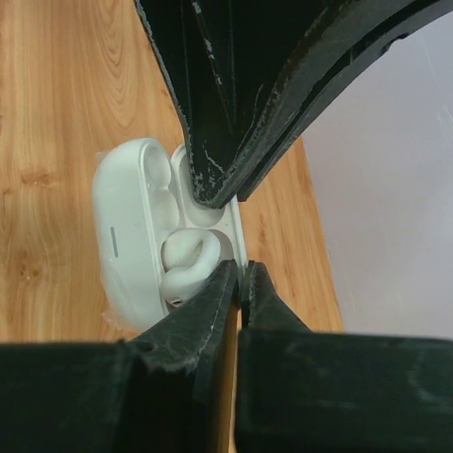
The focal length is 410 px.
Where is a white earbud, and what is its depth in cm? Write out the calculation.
Location: (191, 247)
Edges: (163, 266), (214, 267)
Span in the image = √((214 − 163)² + (267 − 266)²) = 51 px
True span ≈ 1.8 cm
Depth = focal length × true span ÷ span in the image = 410 × 1.8 ÷ 51 = 14.5 cm
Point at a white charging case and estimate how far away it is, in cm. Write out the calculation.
Location: (143, 205)
Edges: (98, 241), (239, 218)
Span in the image = √((239 − 98)² + (241 − 218)²) = 143 px
True span ≈ 4.9 cm
Depth = focal length × true span ÷ span in the image = 410 × 4.9 ÷ 143 = 14.0 cm
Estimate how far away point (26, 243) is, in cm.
36.3
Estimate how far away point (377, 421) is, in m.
0.03
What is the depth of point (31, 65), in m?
0.42
